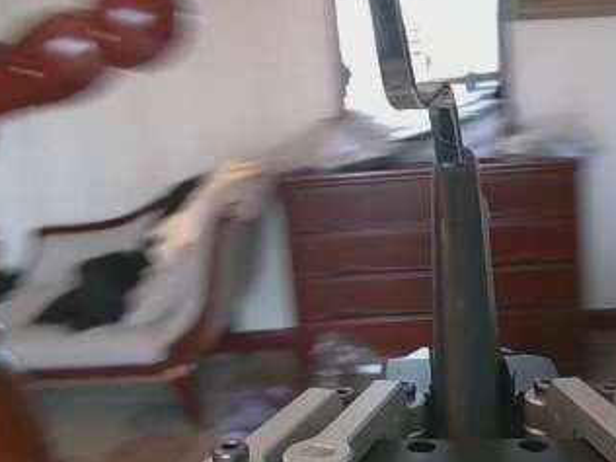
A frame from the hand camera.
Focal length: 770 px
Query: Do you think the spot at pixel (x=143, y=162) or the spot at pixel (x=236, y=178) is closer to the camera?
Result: the spot at pixel (x=236, y=178)
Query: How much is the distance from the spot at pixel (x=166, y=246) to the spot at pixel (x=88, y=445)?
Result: around 0.78 meters
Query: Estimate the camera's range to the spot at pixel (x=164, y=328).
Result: around 2.93 meters
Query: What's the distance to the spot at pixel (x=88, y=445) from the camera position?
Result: around 2.97 meters
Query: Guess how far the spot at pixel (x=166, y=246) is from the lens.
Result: around 2.90 meters
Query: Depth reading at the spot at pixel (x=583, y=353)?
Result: around 2.95 meters
